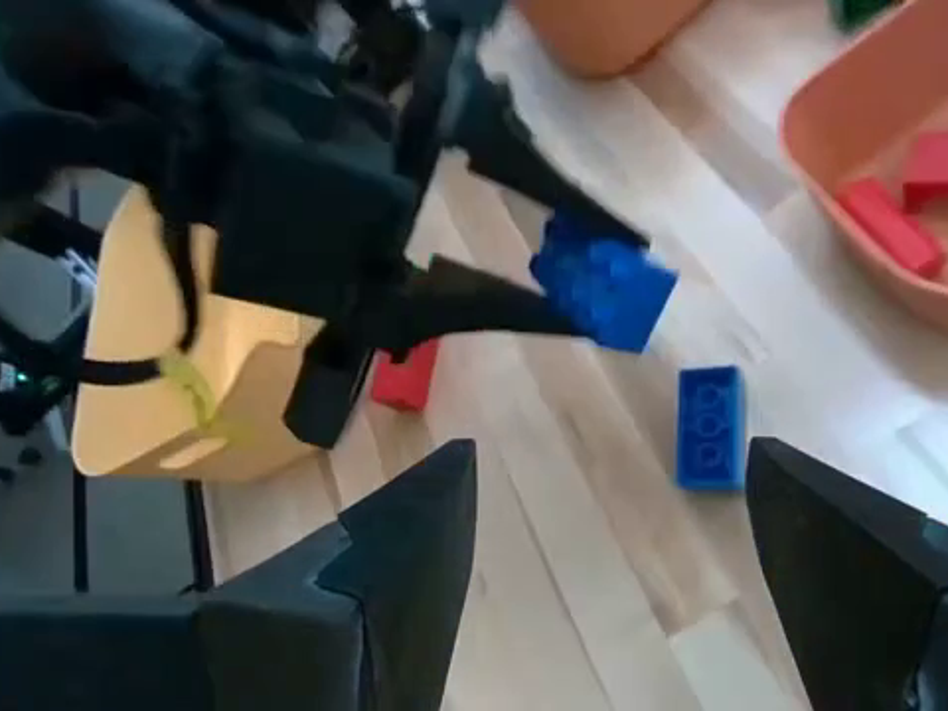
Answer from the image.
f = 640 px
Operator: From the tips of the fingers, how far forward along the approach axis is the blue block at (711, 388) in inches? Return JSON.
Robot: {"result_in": 9}
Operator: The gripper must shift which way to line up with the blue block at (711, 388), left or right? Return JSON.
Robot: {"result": "right"}
